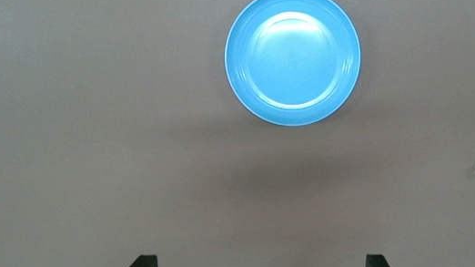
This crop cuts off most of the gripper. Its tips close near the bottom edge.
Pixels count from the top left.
Query: left/right + up/down from the gripper's centerline to the blue plate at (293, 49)
Answer in millimeters.
Result: 22 millimeters to the right, 148 millimeters up
Query: How far ahead along the tool axis is the blue plate from the TCP? Answer in millimeters.
Result: 378 millimeters
